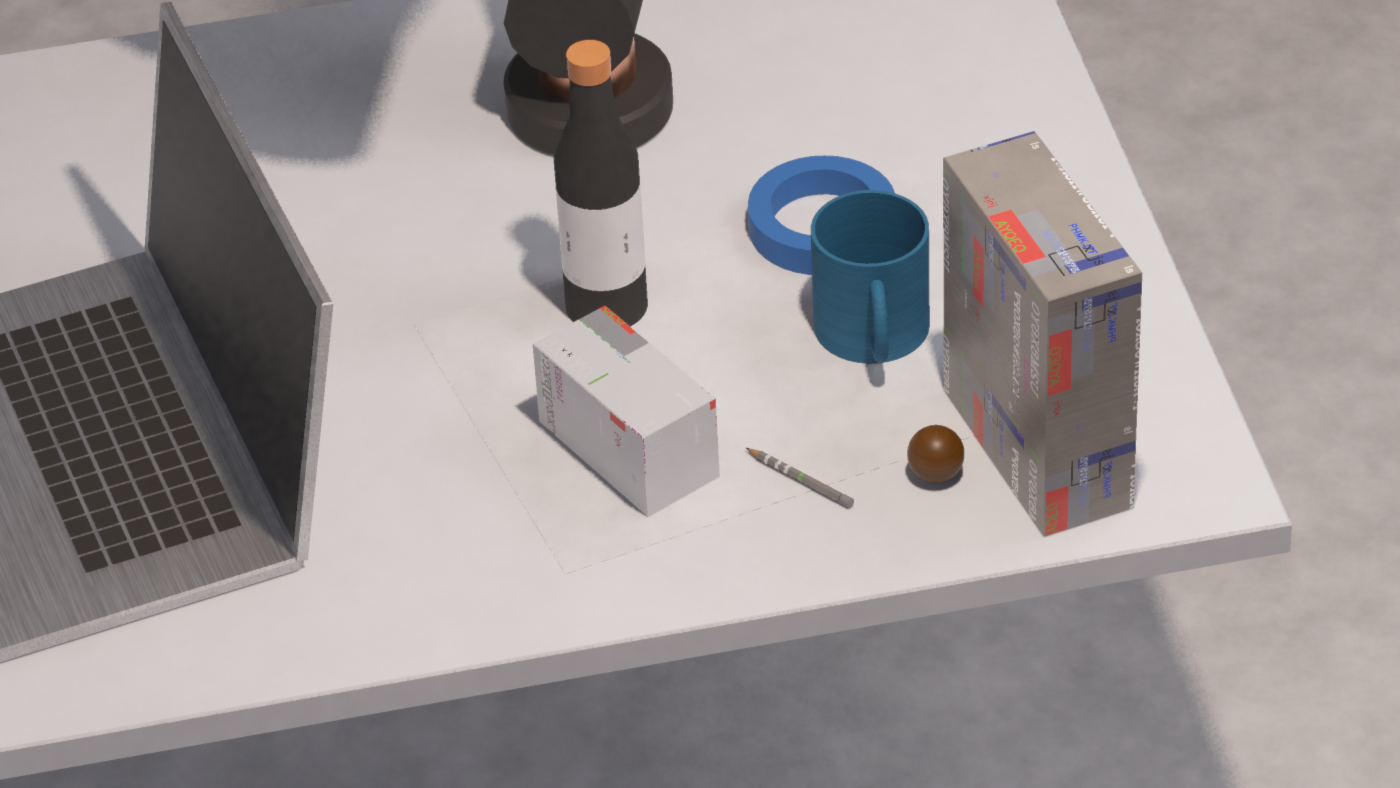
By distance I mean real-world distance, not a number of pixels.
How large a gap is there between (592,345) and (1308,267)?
129.8 cm

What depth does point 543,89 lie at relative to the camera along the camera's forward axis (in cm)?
324.2

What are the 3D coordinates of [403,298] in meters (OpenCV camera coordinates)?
(-0.216, -0.070, 3.123)

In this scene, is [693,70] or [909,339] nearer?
[909,339]

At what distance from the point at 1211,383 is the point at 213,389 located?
2.320ft

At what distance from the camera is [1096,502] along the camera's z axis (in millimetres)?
2909

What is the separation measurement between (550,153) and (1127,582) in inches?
31.91

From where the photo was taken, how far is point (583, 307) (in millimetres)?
3074

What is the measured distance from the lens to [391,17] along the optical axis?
3375 millimetres

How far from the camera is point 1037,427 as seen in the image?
2.858 metres

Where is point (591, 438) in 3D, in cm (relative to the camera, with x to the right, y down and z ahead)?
(-7.5, 3.1, 295.8)

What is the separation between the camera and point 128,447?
2.997 meters

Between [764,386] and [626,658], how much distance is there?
266 millimetres

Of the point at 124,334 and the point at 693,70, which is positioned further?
the point at 693,70

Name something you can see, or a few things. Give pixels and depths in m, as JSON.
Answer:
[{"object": "mug", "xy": [870, 276], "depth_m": 2.993}, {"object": "box", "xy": [1041, 331], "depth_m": 2.796}]

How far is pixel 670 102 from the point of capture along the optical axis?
3256 millimetres

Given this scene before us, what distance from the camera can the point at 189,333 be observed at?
3.076 m
